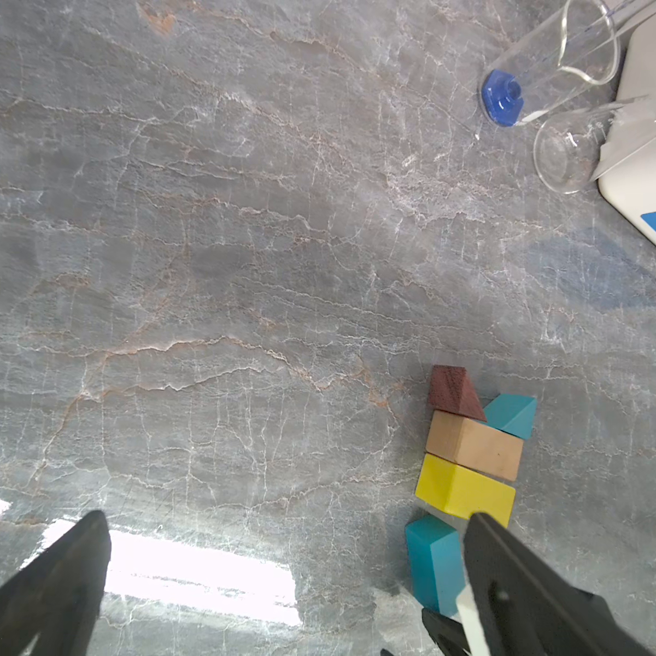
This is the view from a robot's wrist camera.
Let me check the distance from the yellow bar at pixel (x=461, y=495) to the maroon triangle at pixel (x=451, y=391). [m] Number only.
0.063
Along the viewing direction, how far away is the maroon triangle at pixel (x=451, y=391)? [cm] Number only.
25.0
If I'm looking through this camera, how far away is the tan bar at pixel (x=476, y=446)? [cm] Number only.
24.6
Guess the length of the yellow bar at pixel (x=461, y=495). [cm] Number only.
6.5
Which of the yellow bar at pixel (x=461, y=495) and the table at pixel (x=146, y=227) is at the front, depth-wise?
table
